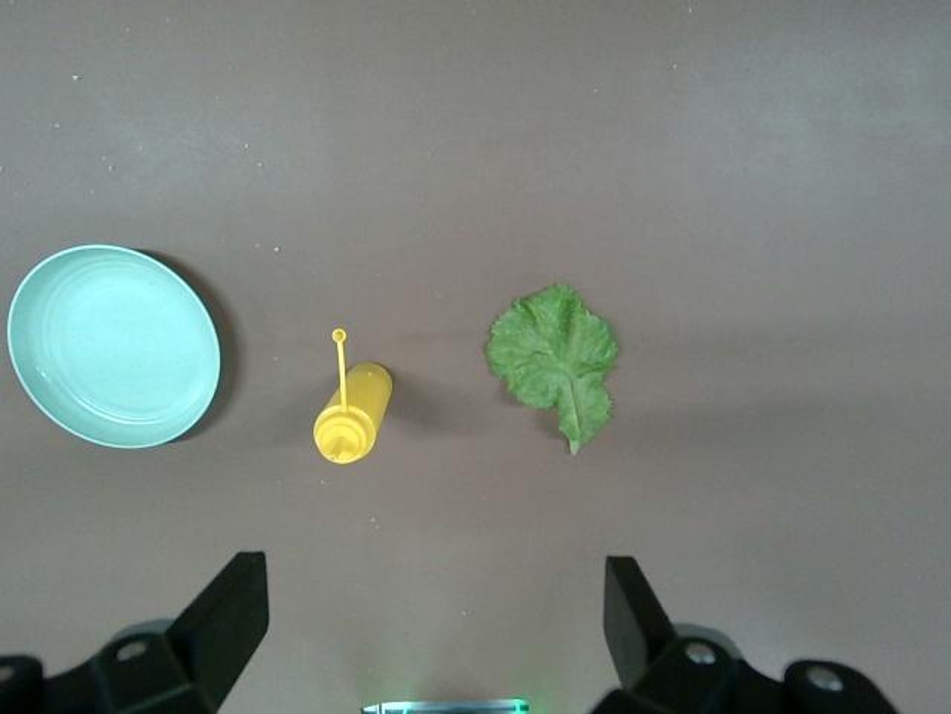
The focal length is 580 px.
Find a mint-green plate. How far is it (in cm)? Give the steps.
Position in the image: (110, 335)
Edge pixels: (35, 268), (191, 424)
Span in the image = sqrt((191 - 35)**2 + (424 - 268)**2) = 221 px
Actual span ~ 19.9 cm
Depth = focal length * actual span / span in the image = 580 * 19.9 / 221 = 52.2 cm
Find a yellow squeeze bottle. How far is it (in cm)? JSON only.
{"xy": [348, 423], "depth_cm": 43.2}
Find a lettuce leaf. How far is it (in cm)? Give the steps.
Position in the image: (553, 350)
Edge pixels: (510, 309), (610, 409)
Span in the image = sqrt((610 - 510)**2 + (409 - 309)**2) = 141 px
Actual span ~ 14.2 cm
Depth = focal length * actual span / span in the image = 580 * 14.2 / 141 = 58.4 cm
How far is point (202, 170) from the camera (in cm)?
52.7
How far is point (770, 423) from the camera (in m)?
0.592
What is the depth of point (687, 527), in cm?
62.1
